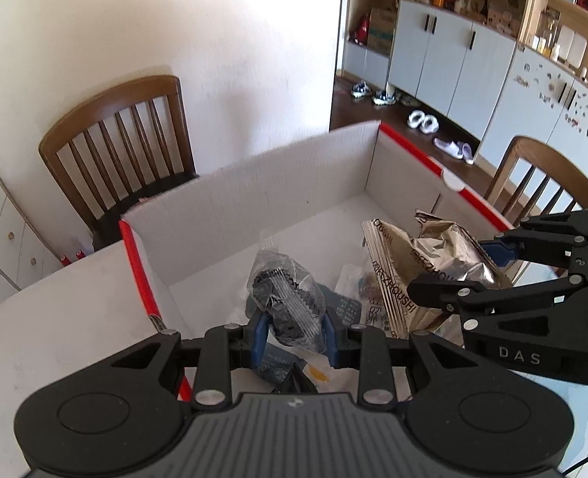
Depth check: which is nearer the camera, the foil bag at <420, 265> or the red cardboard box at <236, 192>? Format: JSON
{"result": "foil bag"}

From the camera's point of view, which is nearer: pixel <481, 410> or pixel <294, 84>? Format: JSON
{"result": "pixel <481, 410>"}

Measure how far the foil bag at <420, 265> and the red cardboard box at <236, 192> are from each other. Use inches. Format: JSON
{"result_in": 6.5}

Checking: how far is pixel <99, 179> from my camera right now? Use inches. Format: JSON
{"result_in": 28.8}

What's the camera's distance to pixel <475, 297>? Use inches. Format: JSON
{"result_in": 4.6}

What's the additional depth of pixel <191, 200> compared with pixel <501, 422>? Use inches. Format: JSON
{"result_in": 7.4}

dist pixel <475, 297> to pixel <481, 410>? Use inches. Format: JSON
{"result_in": 3.4}

